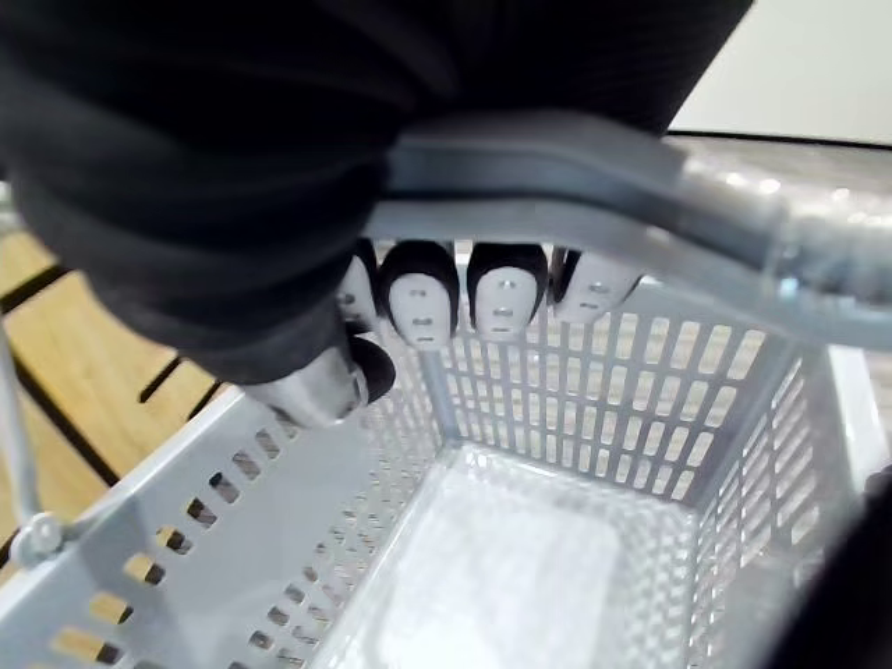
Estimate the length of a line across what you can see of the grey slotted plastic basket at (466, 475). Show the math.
Actual span ≈ 24.7 cm
Opposite edges: (131, 475), (864, 475)
Span in the image = 864 − 131 = 733 px
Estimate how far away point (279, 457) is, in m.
0.223
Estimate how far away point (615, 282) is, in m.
0.087
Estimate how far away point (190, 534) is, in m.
0.182
